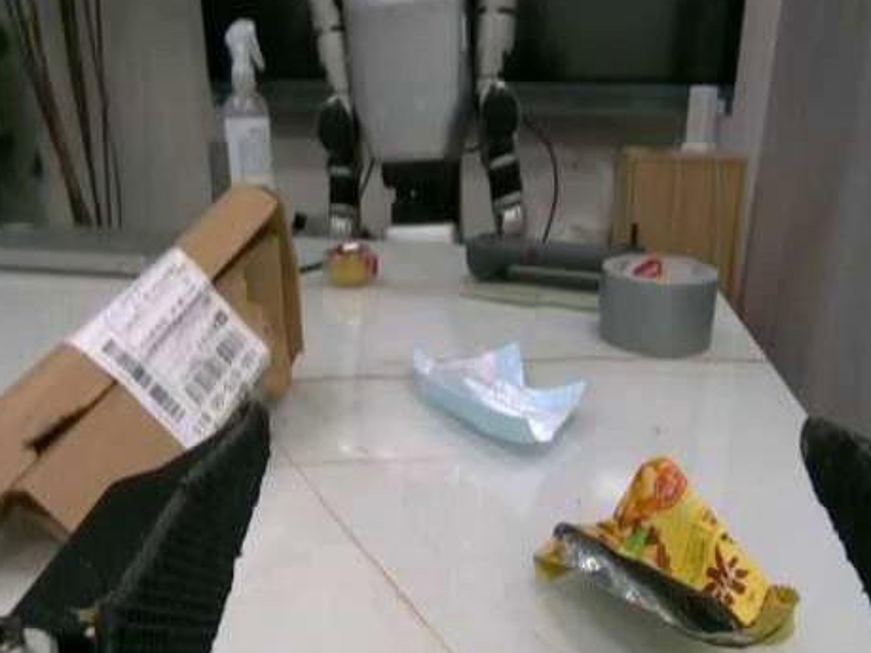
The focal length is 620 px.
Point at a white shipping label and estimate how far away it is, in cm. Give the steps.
Location: (167, 338)
Edges: (133, 394), (224, 302)
Apparent span = sqrt((224 - 133)**2 + (394 - 302)**2) = 129 px
True span ~ 7.0 cm
Depth = focal length * true span / apparent span = 620 * 7.0 / 129 = 33.6 cm
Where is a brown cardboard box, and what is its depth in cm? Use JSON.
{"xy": [67, 433], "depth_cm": 29.5}
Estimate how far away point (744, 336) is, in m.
0.58
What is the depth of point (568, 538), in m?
0.26
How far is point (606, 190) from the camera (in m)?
2.40
